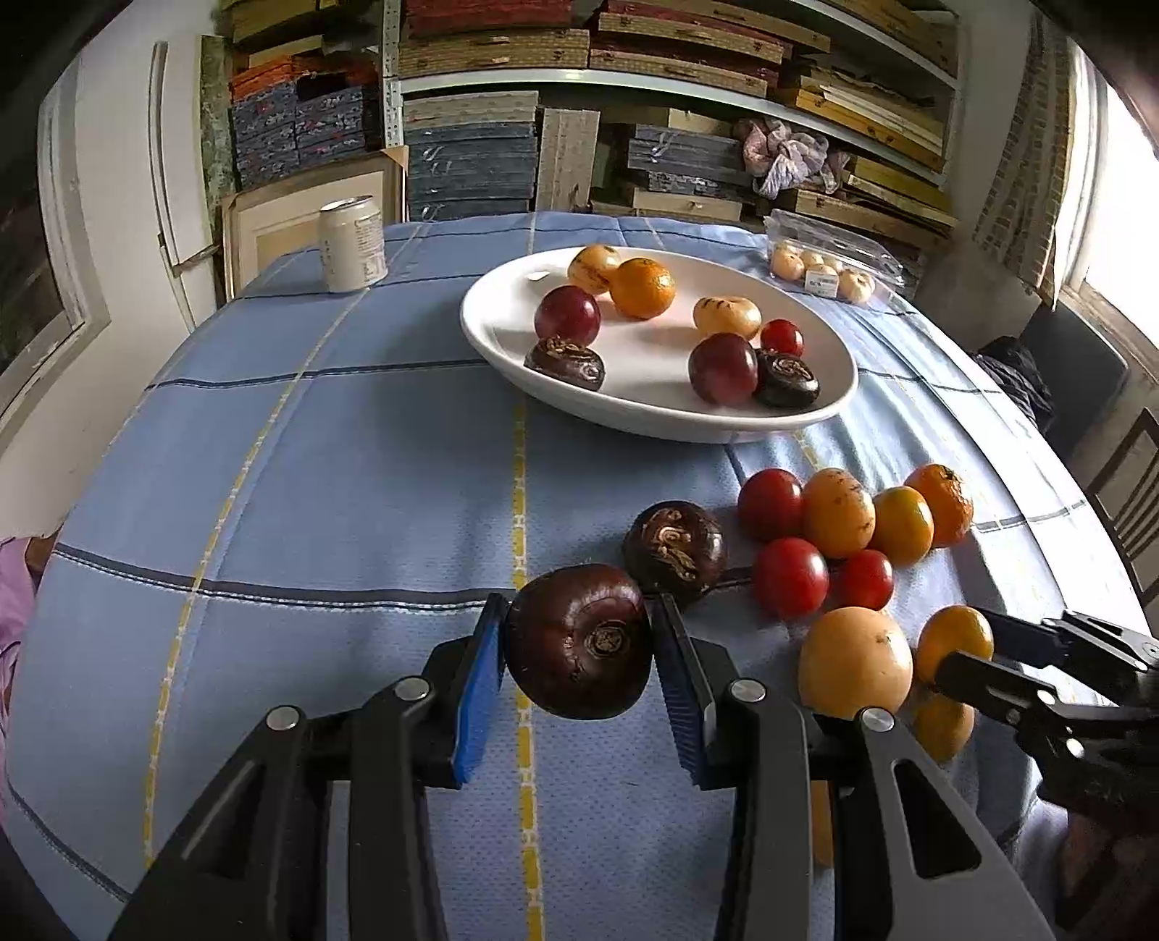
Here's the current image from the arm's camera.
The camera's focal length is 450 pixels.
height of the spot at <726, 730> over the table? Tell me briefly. Measured up from the table, the spot at <726, 730> is at 67 mm.
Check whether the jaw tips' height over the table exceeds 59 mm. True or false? False
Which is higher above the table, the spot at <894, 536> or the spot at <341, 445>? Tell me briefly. Of the spot at <894, 536> and the spot at <341, 445>, the spot at <894, 536> is higher.
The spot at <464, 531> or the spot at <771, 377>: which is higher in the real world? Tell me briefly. Of the spot at <464, 531> and the spot at <771, 377>, the spot at <771, 377> is higher.
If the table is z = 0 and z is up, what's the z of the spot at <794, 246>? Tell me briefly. Relative to the table, the height of the spot at <794, 246> is 32 mm.
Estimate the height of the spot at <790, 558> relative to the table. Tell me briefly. Measured up from the table, the spot at <790, 558> is at 24 mm.
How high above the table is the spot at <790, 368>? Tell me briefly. The spot at <790, 368> is 31 mm above the table.
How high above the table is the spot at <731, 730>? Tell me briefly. Relative to the table, the height of the spot at <731, 730> is 67 mm.
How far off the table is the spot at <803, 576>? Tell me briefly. Relative to the table, the height of the spot at <803, 576> is 23 mm.
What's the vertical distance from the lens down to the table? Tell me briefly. The camera is 147 mm above the table.
